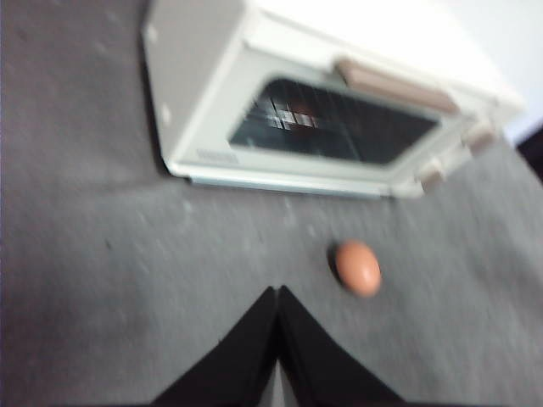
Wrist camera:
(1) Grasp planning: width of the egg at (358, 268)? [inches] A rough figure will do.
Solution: 2 inches
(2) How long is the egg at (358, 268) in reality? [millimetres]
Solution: 65 millimetres
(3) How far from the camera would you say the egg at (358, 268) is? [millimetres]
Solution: 410 millimetres
